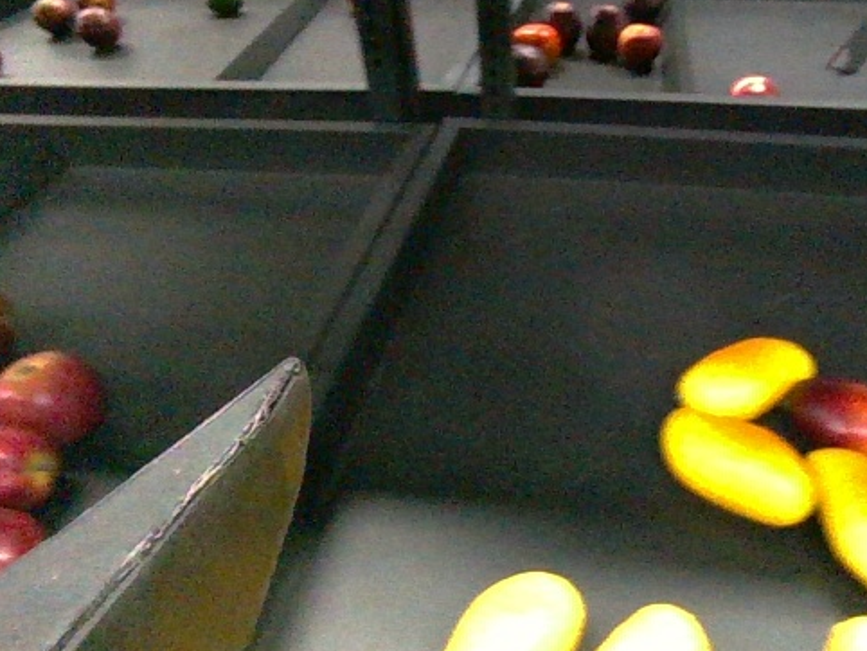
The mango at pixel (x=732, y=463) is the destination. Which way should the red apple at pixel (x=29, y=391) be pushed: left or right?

right

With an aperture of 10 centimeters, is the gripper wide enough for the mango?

yes

